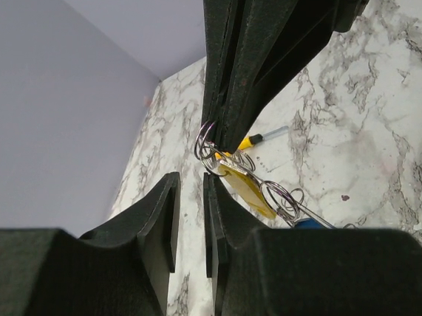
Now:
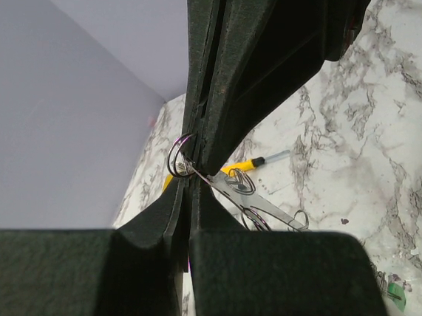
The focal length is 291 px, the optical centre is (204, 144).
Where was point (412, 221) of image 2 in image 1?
[415, 196]
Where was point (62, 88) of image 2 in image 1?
[52, 70]
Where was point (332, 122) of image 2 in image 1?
[332, 95]
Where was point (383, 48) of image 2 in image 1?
[387, 14]
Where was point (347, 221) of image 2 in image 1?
[348, 197]
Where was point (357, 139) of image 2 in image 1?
[358, 113]
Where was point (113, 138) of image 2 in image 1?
[108, 120]
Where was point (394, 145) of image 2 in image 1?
[397, 117]
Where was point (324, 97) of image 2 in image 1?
[324, 69]
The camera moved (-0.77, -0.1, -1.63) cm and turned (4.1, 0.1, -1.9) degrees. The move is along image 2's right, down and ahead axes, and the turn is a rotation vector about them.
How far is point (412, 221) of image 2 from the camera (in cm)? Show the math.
In image 1: (415, 196)
Lens distortion: small
Without the rotation = (415, 196) rotated by (-4.1, -0.1, 1.9) degrees = (415, 225)
Shift in y = 225 - 221 = 4 px, too small to triangulate
Depth ≈ 30.5 cm
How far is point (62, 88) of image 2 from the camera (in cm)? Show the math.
In image 1: (52, 70)
Lens distortion: small
Without the rotation = (52, 70) rotated by (-4.1, -0.1, 1.9) degrees = (56, 87)
Shift in x = 56 - 62 = -6 px, too small to triangulate
Depth ≈ 72.6 cm
